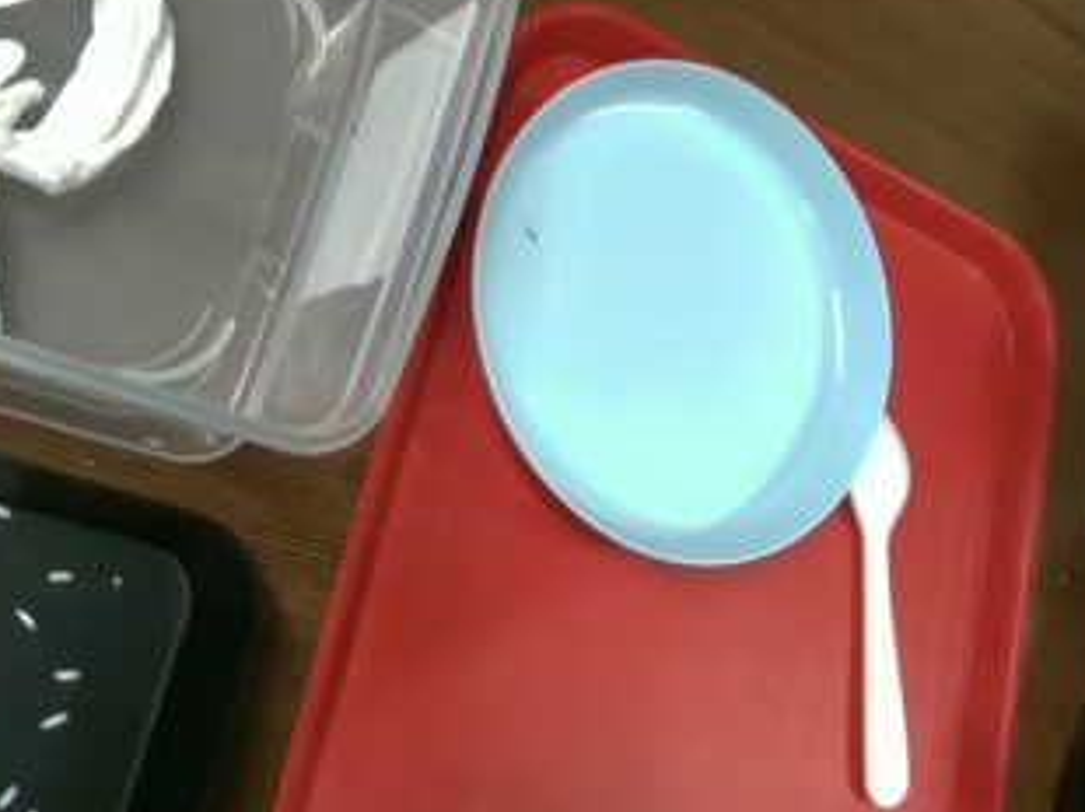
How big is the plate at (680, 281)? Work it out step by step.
Real size ~ 18.6 cm
Edge pixels: (684, 64), (684, 561)
Size in pixels = 561 - 64 = 497 px
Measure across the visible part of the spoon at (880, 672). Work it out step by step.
Real size ~ 14.8 cm
Edge pixels: (880, 428), (880, 806)
Size in pixels = 806 - 428 = 378 px
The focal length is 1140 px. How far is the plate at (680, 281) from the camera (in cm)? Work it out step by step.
Depth = focal length * real size / size in pixels = 1140 * 18.6 / 497 = 42.7 cm
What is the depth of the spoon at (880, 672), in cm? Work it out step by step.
Depth = focal length * real size / size in pixels = 1140 * 14.8 / 378 = 44.6 cm
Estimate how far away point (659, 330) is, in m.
0.421
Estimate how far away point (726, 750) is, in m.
0.413
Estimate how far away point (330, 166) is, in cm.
36.3
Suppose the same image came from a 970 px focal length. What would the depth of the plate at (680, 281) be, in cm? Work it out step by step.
Depth = focal length * real size / size in pixels = 970 * 18.6 / 497 = 36.3 cm
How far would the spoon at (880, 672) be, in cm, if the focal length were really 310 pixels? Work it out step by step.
Depth = focal length * real size / size in pixels = 310 * 14.8 / 378 = 12.1 cm
